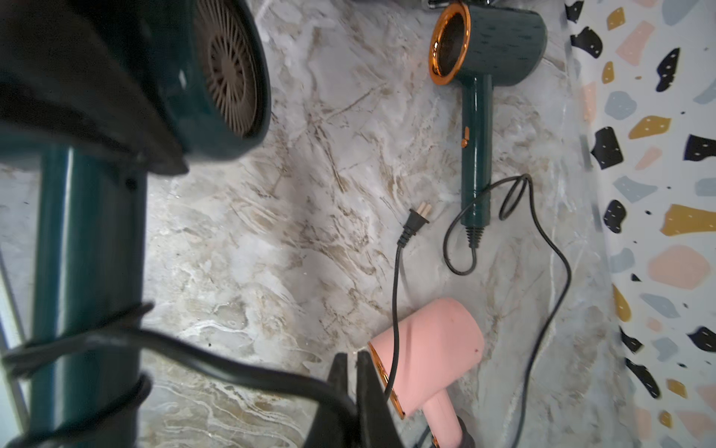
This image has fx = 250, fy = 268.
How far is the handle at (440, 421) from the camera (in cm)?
27.6
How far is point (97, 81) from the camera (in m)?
0.06
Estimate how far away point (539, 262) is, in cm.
36.1
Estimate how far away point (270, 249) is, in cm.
28.3
